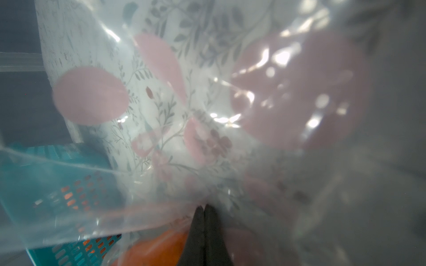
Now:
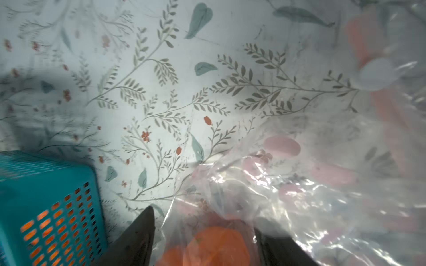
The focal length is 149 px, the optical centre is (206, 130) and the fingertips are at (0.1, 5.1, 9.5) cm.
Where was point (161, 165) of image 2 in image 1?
[135, 157]
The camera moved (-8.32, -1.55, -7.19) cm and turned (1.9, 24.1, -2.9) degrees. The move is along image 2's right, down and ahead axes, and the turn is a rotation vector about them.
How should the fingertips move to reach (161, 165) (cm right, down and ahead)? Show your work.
Match in image 1: (135, 157)
Lens distortion: small
Corrected for the turn = (135, 157) rotated by (-1.9, -24.1, 2.9) degrees = (28, 167)
Shift in x = 28 - 161 = -133 px
Pixels from centre = 28 - 206 = -178 px
Depth = (focal length × move right - pixels from centre × move ahead) / shift = (149 × (-8.32) - (-178) × (-7.19)) / (-133) = (-1239.68 - 1279.82) / (-133) = -2519.5 / (-133) = 18.9 cm
Right of the camera ≈ -5.7 cm
Down from the camera ≈ 4.2 cm
From the fingertips = (right, down, depth) - fingertips = (-5.7, 4.2, 18.9) - (0.1, 5.1, 9.5) = (-5.8, -0.9, 9.4) cm
Between the fingers? no
